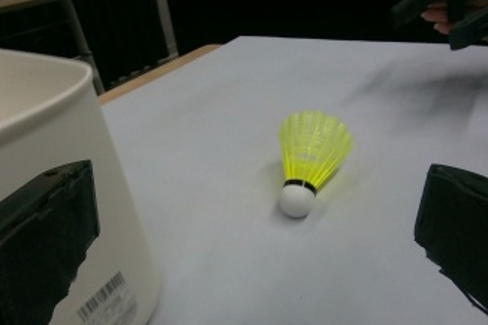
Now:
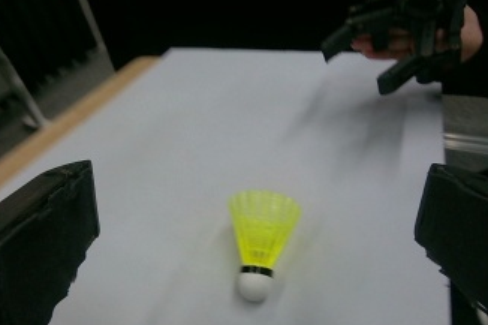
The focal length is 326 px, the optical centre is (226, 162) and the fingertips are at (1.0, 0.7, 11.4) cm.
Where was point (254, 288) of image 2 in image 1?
[295, 200]
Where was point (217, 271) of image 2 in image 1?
[261, 194]
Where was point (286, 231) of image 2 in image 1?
[336, 155]
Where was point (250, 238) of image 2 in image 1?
[297, 155]
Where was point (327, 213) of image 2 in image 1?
[379, 159]
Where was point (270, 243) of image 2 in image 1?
[317, 162]
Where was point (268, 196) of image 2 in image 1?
[321, 118]
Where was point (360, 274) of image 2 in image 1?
[409, 210]
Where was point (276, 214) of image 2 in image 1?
[327, 136]
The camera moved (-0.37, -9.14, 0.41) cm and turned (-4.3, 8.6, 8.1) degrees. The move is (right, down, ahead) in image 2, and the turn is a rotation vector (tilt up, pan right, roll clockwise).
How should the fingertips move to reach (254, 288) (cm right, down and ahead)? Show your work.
Match in image 1: (295, 200)
Lens distortion: small
Without the rotation = (295, 200) rotated by (4.3, -8.6, -8.1) degrees = (248, 168)
Disparity in y = 168 − 288 = -120 px
Pixels from centre = 168 − 162 = 6 px
Depth = (focal length × move down − pixels from centre × move ahead) ÷ disparity = (326 × (-9.14) − 6 × 0.41) ÷ (-120) = (-2979.64 − 2.46) ÷ (-120) = -2982.1 ÷ (-120) = 24.9 cm
Right of the camera = (x − centre x) × depth ÷ focal length = (254 − 226) × 24.9 ÷ 326 = 2.1 cm
Down from the camera = (y − centre y) × depth ÷ focal length = (288 − 162) × 24.9 ÷ 326 = 9.6 cm
From the fingertips = (right, down, depth) − fingertips = (2.1, 9.6, 24.9) − (1.0, 0.7, 11.4) = (1.1, 8.9, 13.5) cm
Between the fingers? no
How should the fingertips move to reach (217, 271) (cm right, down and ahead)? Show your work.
Match in image 1: (261, 194)
Lens distortion: small
Without the rotation = (261, 194) rotated by (4.3, -8.6, -8.1) degrees = (214, 168)
Disparity in y = 168 − 271 = -103 px
Pixels from centre = 168 − 162 = 6 px
Depth = (focal length × move down − pixels from centre × move ahead) ÷ disparity = (326 × (-9.14) − 6 × 0.41) ÷ (-103) = (-2979.64 − 2.46) ÷ (-103) = -2982.1 ÷ (-103) = 29.0 cm
Right of the camera = (x − centre x) × depth ÷ focal length = (217 − 226) × 29.0 ÷ 326 = -0.8 cm
Down from the camera = (y − centre y) × depth ÷ focal length = (271 − 162) × 29.0 ÷ 326 = 9.7 cm
From the fingertips = (right, down, depth) − fingertips = (-0.8, 9.7, 29.0) − (1.0, 0.7, 11.4) = (-1.8, 9.0, 17.6) cm
Between the fingers? no
